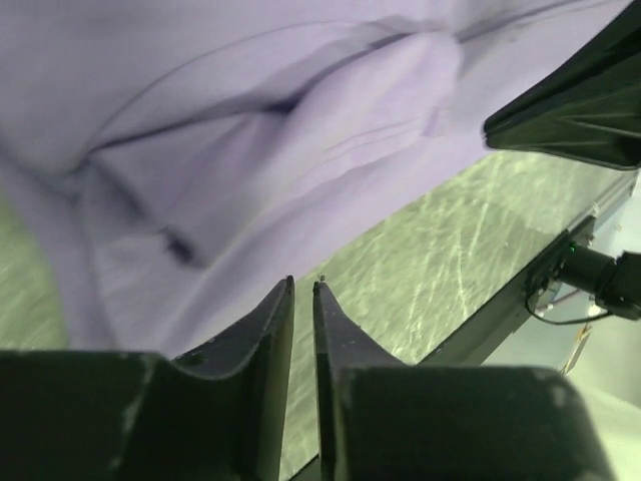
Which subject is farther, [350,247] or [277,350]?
[350,247]

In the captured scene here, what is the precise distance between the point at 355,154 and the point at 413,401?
230 millimetres

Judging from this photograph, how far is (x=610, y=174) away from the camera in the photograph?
63.0 cm

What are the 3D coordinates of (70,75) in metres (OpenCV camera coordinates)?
(-0.096, -0.064, 0.149)

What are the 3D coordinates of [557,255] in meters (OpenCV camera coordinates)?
(0.355, 0.018, 0.579)

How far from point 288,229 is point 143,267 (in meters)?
0.09

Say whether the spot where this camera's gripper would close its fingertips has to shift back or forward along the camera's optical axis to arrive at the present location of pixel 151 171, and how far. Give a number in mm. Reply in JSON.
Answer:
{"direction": "forward", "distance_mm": 32}

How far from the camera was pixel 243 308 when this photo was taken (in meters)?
0.24

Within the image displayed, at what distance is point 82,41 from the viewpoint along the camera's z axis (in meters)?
0.15

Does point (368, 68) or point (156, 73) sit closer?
point (156, 73)

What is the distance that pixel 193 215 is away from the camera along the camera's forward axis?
0.20 m

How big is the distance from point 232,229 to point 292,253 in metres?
0.05

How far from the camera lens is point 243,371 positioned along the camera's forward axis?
6.7 cm

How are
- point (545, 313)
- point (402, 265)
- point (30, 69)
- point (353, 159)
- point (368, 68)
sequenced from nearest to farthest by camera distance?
1. point (30, 69)
2. point (368, 68)
3. point (353, 159)
4. point (402, 265)
5. point (545, 313)

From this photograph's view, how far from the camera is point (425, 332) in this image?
0.42 m

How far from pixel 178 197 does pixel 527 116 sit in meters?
0.18

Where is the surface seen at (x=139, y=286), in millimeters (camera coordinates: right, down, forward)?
(-91, 22, 199)

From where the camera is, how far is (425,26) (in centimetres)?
25.4

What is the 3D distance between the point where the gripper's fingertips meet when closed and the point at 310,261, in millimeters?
118

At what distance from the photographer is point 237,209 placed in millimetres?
211

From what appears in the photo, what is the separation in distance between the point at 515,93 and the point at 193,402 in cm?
39.2

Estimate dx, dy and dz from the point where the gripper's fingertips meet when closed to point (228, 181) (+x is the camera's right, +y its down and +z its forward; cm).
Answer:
(-4.2, -5.0, 5.8)

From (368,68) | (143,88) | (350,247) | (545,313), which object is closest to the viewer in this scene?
(143,88)

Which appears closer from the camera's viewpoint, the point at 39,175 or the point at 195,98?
the point at 39,175

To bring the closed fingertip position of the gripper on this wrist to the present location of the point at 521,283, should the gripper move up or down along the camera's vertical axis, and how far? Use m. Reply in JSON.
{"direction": "down", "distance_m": 0.039}

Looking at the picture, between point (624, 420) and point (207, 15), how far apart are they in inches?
56.50

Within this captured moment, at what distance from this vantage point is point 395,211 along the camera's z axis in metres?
0.31
